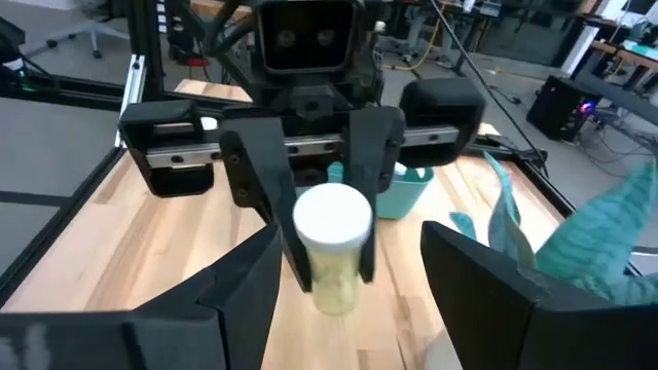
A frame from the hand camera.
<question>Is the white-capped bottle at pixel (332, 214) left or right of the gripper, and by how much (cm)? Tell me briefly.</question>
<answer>Something like 0.9 centimeters to the left.</answer>
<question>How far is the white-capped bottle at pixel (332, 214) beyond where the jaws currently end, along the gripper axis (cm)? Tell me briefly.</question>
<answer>0.5 centimeters forward.</answer>
